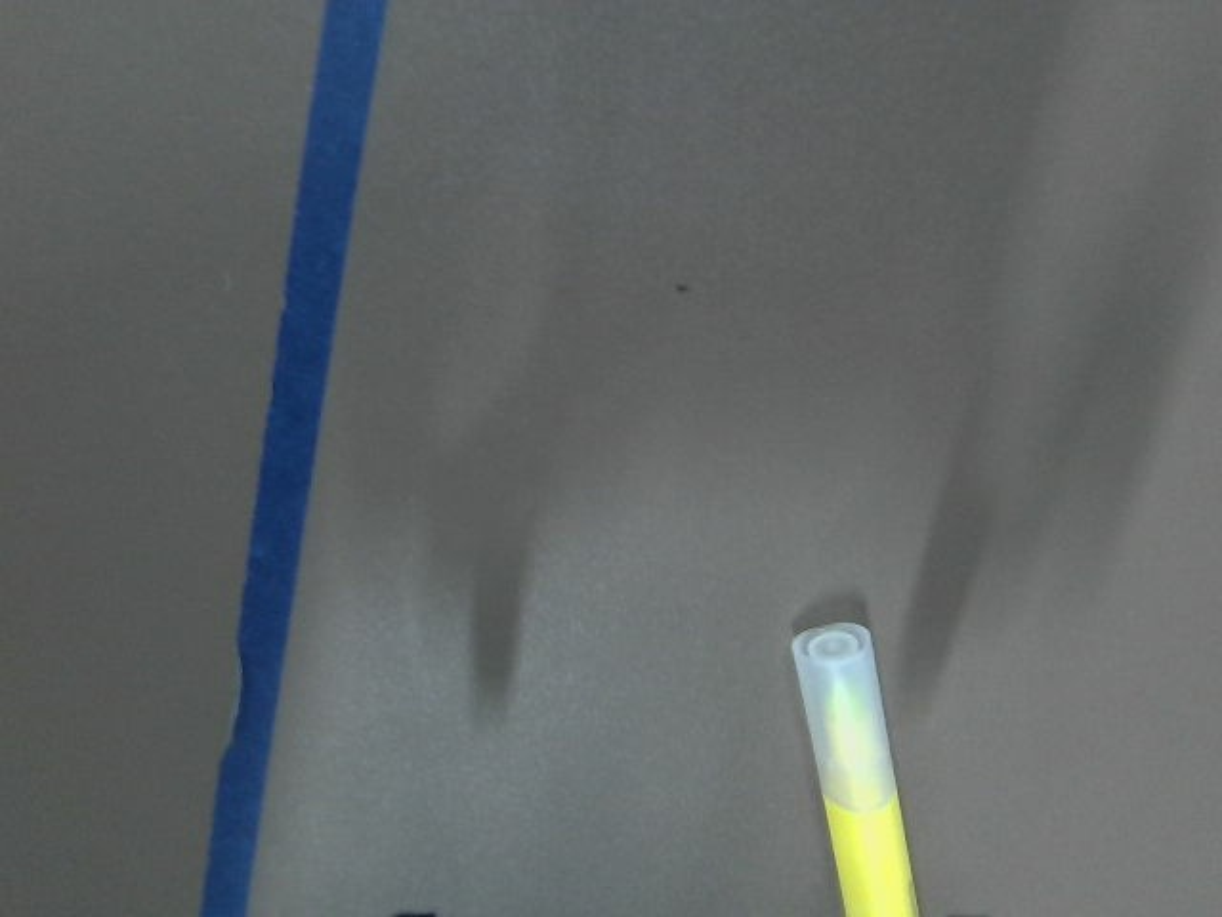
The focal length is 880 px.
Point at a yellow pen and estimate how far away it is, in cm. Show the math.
Position in the image: (837, 677)
Edges: (819, 779), (893, 767)
Size in pixels = √((893 − 819)² + (779 − 767)²) = 75 px
Real size ≈ 1.6 cm
Distance from the camera = focal length × real size ÷ size in pixels = 880 × 1.6 ÷ 75 = 18.8 cm
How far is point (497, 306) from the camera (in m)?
0.165
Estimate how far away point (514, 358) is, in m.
0.168
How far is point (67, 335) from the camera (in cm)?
16.5
